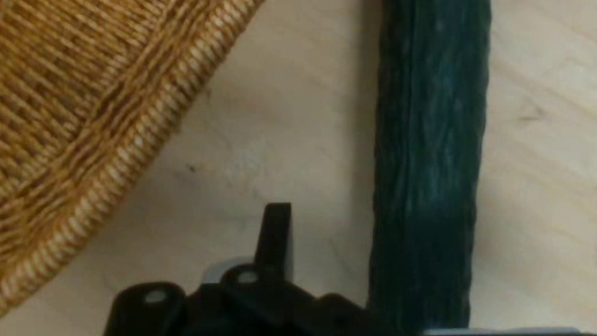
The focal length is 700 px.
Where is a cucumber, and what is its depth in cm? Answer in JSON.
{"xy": [437, 14], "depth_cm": 24.1}
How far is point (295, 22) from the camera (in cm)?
27.6
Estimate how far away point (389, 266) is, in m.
0.241
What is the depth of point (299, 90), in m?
0.272
